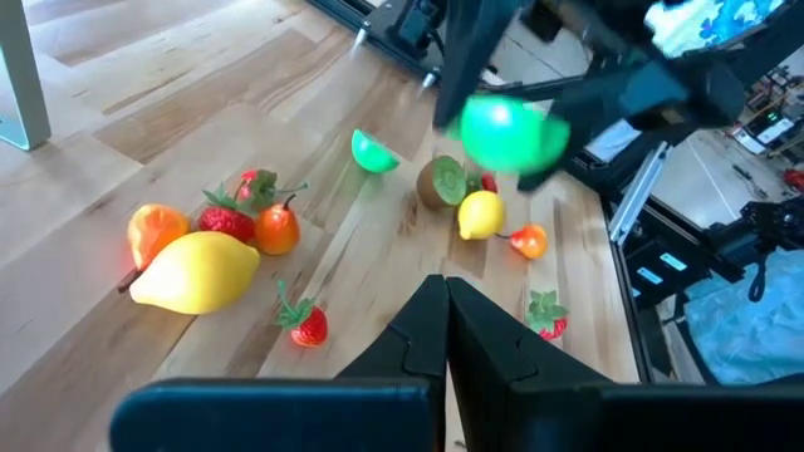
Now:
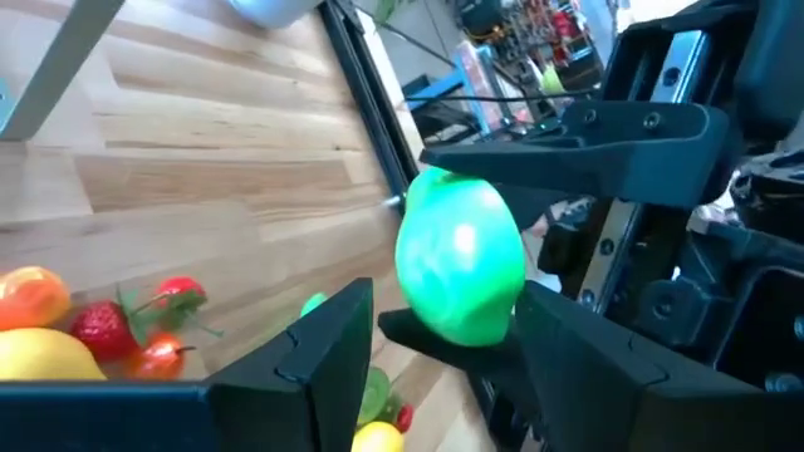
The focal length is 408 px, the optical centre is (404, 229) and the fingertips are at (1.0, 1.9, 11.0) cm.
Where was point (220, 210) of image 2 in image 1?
[233, 116]
